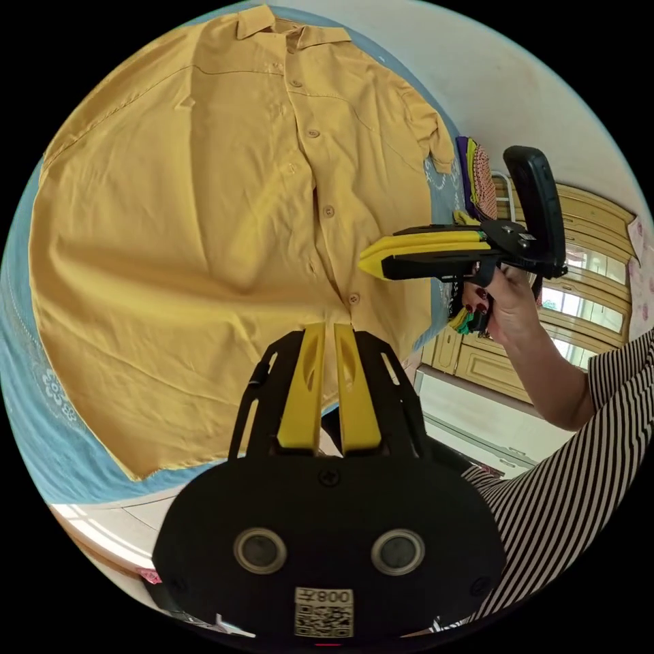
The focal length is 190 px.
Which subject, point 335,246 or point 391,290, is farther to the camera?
point 391,290

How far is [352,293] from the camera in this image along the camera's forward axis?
201mm

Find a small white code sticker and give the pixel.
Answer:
[325, 612]

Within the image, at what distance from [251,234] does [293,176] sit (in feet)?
0.217

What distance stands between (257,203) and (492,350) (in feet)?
5.514

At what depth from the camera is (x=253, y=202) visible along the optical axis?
12.1 centimetres

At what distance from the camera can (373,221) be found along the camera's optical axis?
200 millimetres

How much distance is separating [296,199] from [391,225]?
0.458ft

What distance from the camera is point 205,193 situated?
97 mm

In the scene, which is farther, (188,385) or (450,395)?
(450,395)

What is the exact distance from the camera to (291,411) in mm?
72

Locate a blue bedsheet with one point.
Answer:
(48, 422)

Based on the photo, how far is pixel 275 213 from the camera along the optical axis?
134mm

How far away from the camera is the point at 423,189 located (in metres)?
0.252

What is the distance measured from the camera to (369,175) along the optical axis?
0.595 feet

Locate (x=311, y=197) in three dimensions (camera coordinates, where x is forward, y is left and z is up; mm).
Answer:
(148, 15, 124)

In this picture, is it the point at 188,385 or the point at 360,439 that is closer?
the point at 360,439

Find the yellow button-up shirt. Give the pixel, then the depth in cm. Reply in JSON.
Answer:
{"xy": [204, 225], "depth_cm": 10.5}

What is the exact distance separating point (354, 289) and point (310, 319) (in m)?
0.059

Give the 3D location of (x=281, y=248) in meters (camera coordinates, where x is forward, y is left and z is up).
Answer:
(0.149, 0.039, 0.071)
